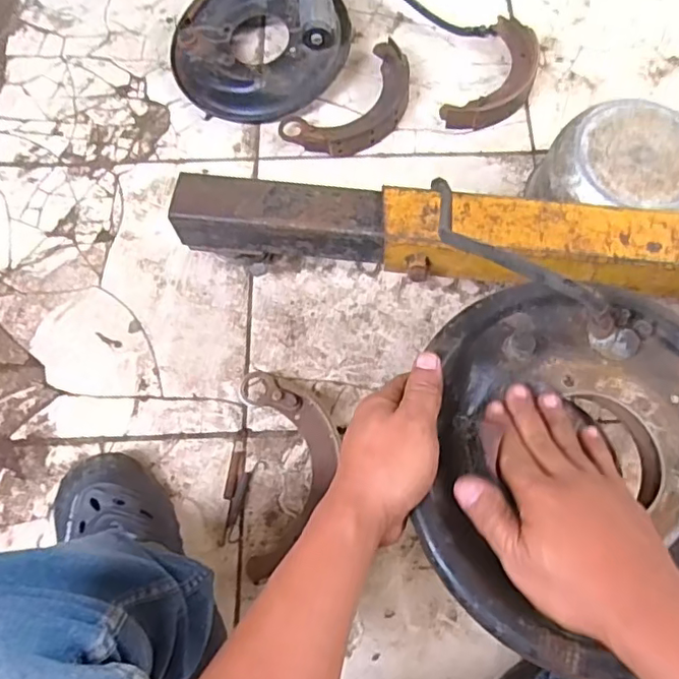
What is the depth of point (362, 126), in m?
0.87
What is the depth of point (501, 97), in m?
0.89
